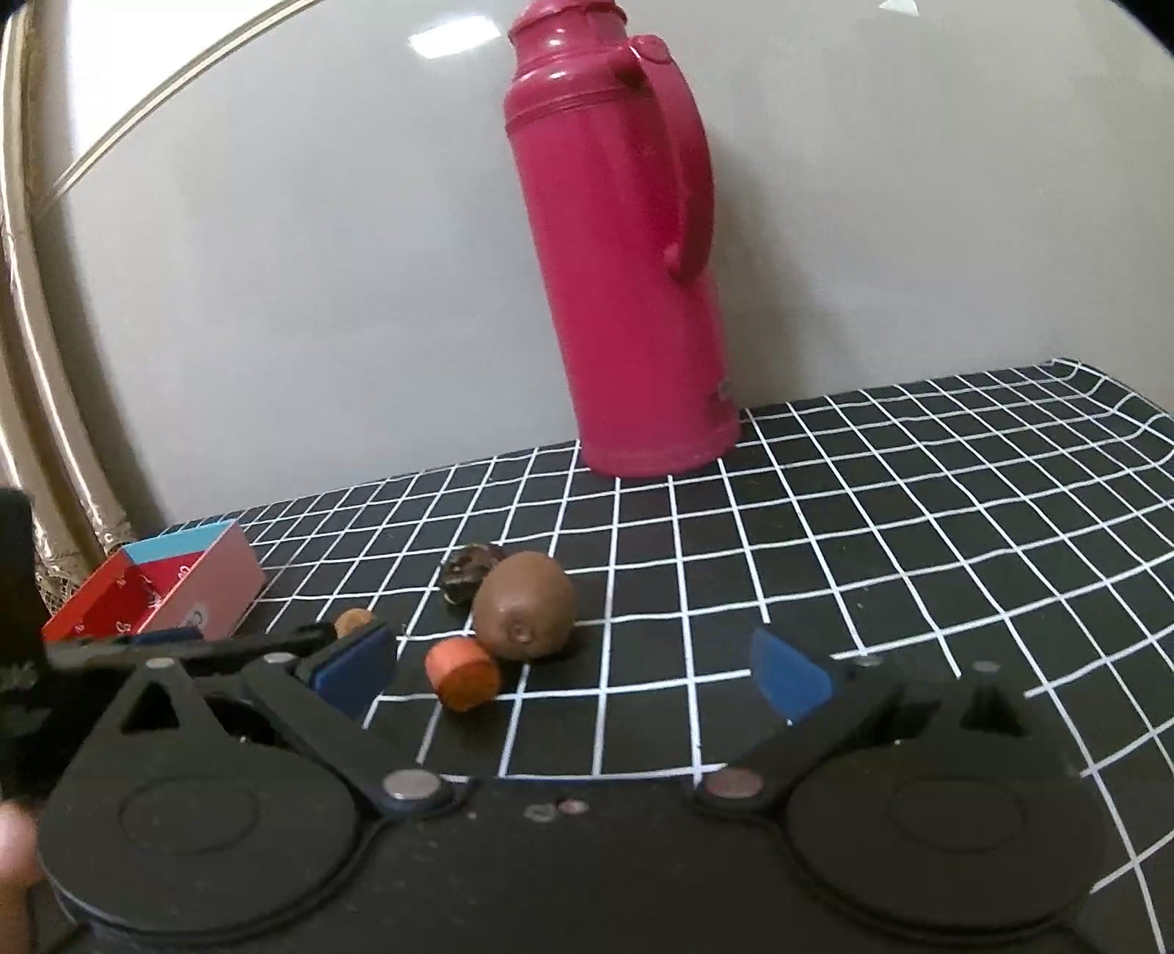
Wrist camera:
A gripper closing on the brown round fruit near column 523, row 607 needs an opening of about 4.7 centimeters.
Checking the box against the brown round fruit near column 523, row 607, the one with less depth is the brown round fruit.
